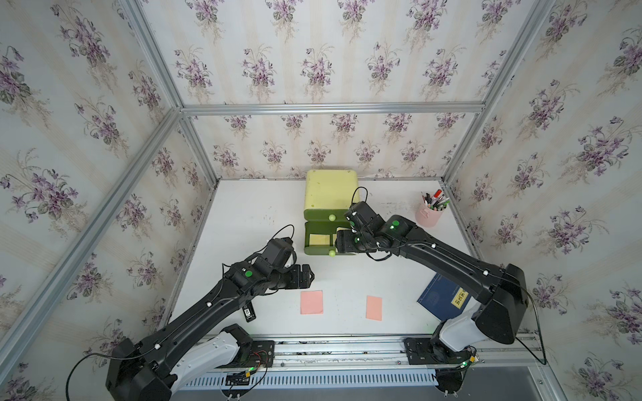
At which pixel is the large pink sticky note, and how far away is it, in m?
(311, 302), 0.847 m
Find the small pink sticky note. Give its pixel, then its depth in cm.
(373, 303), 85.4 cm
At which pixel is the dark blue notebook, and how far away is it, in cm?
(437, 298), 84.7 cm
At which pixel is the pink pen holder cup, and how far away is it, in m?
(425, 216), 0.998 m
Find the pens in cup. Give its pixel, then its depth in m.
(437, 201), 1.015 m
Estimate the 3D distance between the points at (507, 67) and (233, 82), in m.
0.969
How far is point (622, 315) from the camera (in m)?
0.580
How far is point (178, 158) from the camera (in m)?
0.981
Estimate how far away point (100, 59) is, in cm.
63.7
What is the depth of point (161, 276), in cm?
87.2
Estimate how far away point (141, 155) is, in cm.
75.0
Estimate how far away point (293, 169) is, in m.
1.225
